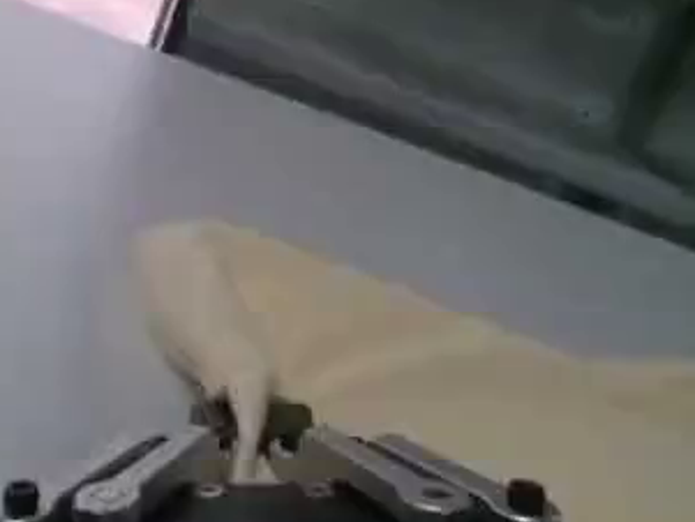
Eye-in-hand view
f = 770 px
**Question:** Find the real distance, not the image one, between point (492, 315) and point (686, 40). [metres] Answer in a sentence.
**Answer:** Point (492, 315) and point (686, 40) sit about 1.356 metres from each other.

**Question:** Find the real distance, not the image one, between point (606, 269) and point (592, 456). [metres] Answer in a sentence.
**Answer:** Point (606, 269) and point (592, 456) sit about 0.265 metres from each other.

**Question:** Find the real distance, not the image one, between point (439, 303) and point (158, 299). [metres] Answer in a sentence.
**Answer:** Point (439, 303) and point (158, 299) sit about 0.158 metres from each other.

